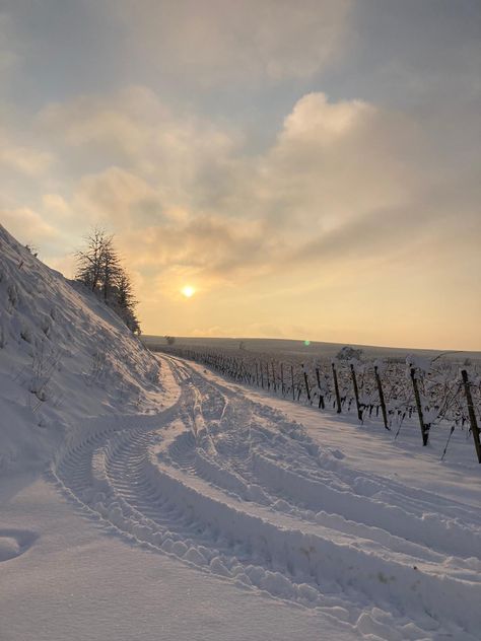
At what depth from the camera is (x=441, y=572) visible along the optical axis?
312 centimetres

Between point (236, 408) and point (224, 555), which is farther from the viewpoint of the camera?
point (236, 408)

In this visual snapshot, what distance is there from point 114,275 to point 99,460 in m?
36.8

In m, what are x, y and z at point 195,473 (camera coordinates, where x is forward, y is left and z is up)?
(5.98, 0.72, -2.44)

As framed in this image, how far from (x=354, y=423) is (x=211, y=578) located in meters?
9.83

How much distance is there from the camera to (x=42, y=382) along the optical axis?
25.7 ft

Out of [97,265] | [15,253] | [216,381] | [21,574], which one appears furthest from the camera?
[97,265]

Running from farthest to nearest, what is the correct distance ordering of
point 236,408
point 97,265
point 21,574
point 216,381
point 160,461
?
1. point 97,265
2. point 216,381
3. point 236,408
4. point 160,461
5. point 21,574

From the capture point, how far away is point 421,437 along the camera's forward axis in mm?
10258

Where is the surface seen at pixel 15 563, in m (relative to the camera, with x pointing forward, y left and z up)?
(3.13, 1.88, -2.03)

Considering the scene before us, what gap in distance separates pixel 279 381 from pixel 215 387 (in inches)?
328

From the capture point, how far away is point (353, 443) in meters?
8.42

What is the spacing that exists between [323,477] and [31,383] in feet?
19.6

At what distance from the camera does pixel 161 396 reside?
47.7 ft

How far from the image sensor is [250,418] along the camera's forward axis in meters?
10.9

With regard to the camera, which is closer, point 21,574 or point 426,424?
point 21,574

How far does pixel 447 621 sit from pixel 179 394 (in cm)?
1390

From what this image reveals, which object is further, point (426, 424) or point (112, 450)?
point (426, 424)

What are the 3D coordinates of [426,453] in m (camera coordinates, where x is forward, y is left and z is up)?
(8.05, -4.01, -2.87)

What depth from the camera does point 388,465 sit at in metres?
6.68

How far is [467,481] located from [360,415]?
641 centimetres

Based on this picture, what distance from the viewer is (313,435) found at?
29.1ft

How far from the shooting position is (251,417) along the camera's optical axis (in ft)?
36.2
